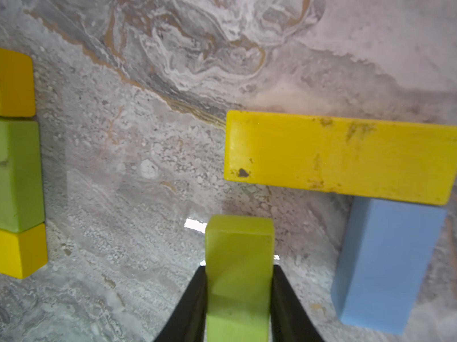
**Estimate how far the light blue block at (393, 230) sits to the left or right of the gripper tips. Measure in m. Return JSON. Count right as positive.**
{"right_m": 0.065}

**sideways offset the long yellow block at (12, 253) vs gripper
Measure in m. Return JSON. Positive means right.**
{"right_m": -0.134}

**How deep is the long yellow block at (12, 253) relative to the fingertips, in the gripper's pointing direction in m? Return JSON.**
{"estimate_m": 0.017}

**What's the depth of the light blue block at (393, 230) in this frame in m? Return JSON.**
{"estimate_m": 0.080}

